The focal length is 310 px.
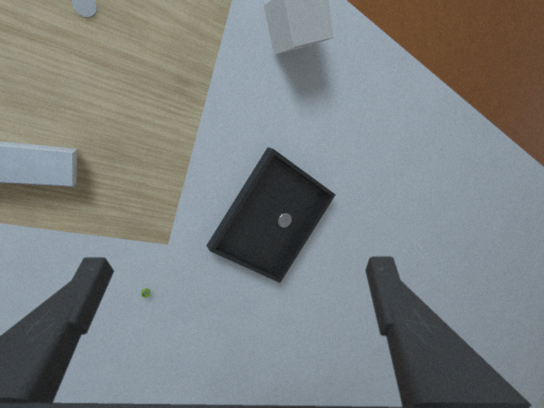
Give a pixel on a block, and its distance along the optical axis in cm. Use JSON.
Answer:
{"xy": [37, 165], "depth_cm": 27.7}

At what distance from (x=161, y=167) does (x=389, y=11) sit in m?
1.37

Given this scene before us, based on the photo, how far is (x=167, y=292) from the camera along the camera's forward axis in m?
0.39

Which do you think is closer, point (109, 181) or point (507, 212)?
point (109, 181)

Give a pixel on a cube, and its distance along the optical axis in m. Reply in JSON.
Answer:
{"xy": [297, 23], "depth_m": 0.310}

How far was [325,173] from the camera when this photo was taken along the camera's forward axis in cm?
43.3

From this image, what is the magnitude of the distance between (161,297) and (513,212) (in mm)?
702

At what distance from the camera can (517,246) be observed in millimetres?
699

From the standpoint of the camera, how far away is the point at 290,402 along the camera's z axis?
0.53 meters

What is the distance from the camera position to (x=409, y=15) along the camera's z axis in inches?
53.00

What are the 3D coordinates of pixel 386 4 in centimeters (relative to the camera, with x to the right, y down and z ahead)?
(46.9, -81.7, 128.6)

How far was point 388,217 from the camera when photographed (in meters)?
0.51

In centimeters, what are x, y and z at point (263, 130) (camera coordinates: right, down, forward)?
(-1.1, -8.9, 37.8)

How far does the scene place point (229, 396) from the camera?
1.548ft

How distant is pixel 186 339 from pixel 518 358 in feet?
3.11

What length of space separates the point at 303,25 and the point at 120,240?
297mm

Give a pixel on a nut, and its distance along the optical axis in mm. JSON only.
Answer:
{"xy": [145, 295], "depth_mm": 371}

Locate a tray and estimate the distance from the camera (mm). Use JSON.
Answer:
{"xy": [261, 212], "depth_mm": 404}

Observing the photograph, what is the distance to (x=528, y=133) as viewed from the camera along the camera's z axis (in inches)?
76.06

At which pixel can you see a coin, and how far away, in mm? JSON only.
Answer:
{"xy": [85, 8], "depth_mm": 276}

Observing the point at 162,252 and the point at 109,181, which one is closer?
the point at 109,181

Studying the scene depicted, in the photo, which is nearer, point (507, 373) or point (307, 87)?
point (307, 87)
